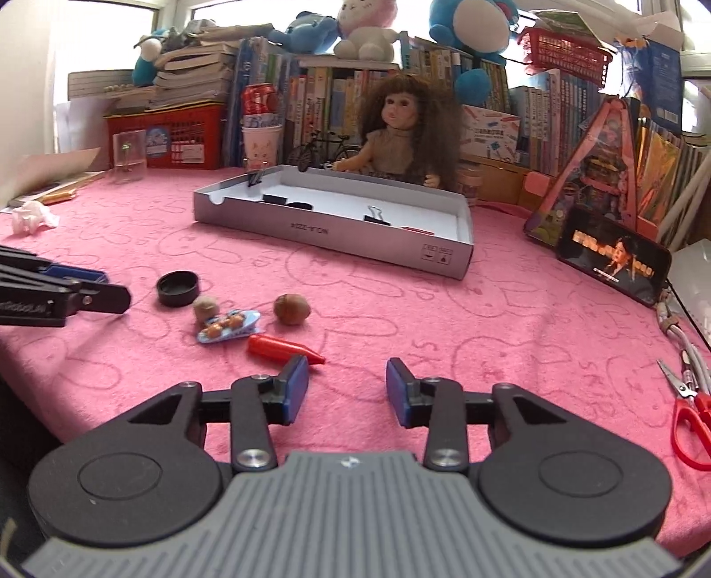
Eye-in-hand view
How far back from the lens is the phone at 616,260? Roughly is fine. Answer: 0.33 m.
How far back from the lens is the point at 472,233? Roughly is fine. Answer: 0.32 m.
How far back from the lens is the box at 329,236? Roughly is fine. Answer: 0.31 m.
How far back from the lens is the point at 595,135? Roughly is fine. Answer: 0.32 m.
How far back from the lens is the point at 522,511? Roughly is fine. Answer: 0.04 m.
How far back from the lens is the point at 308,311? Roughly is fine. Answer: 0.21 m.
